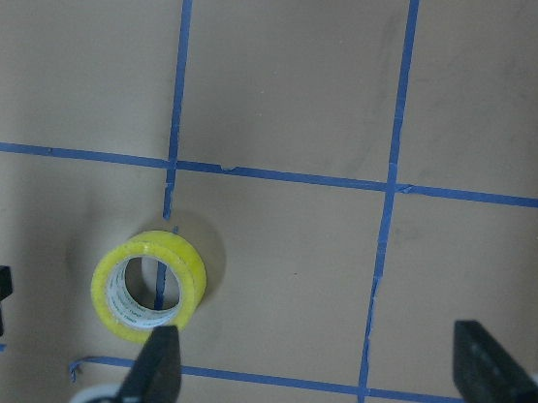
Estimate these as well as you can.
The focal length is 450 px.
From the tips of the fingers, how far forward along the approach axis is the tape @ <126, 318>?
303 millimetres.
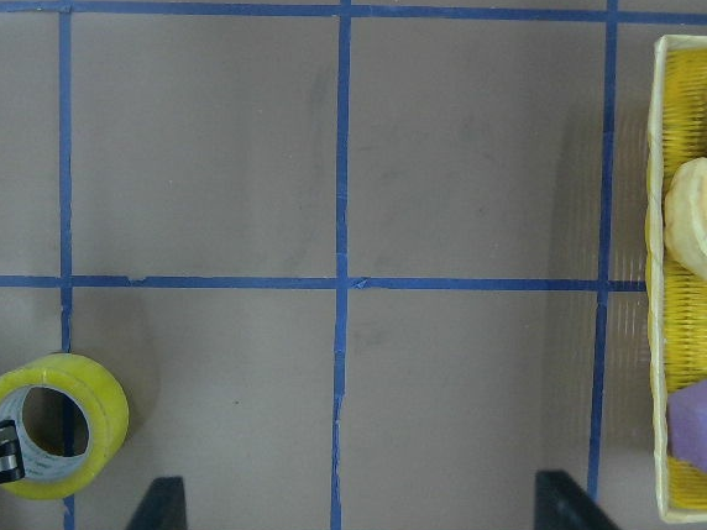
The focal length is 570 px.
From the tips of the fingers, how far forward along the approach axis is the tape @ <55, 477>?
299 millimetres.
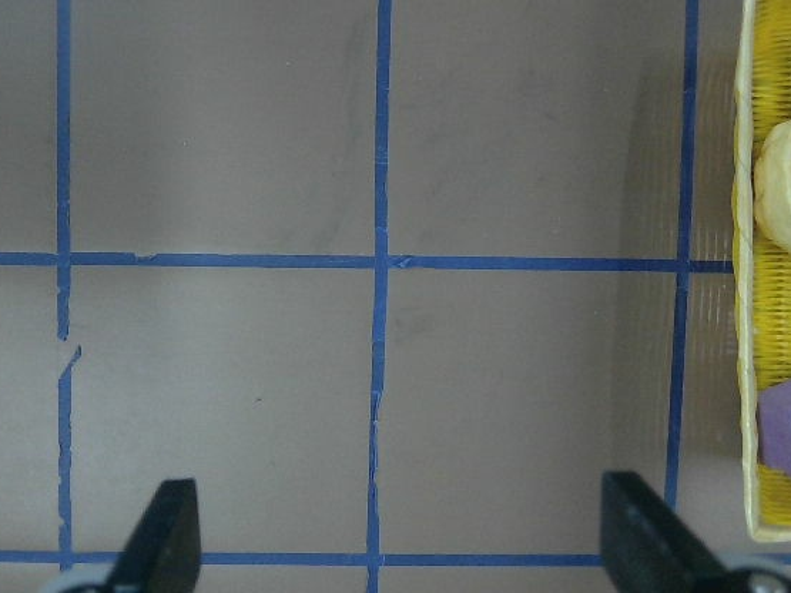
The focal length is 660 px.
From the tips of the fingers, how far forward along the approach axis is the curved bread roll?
322 millimetres.
